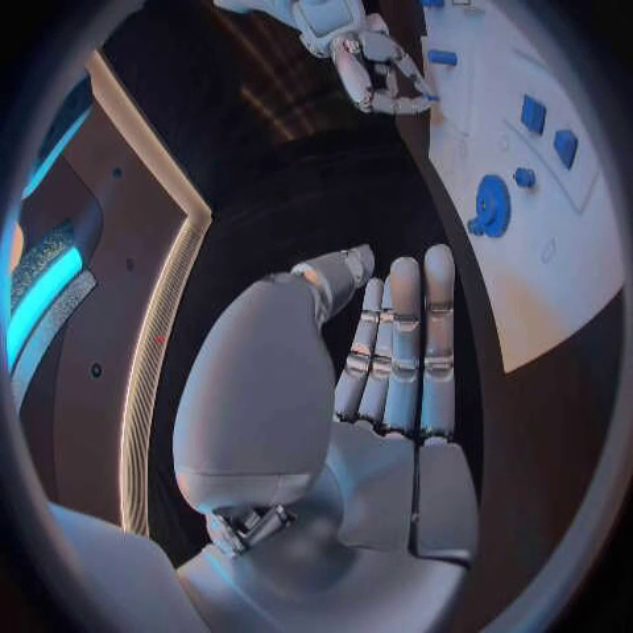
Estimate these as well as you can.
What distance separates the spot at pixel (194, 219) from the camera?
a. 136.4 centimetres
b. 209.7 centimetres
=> a
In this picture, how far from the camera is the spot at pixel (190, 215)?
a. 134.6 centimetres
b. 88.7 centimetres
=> a
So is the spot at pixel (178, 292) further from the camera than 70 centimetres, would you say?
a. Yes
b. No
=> a
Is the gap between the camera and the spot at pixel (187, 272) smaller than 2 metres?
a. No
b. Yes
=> b
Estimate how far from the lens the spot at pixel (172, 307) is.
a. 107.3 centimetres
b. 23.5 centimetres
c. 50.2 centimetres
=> a
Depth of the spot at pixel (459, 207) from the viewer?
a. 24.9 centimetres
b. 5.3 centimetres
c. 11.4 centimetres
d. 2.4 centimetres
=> a
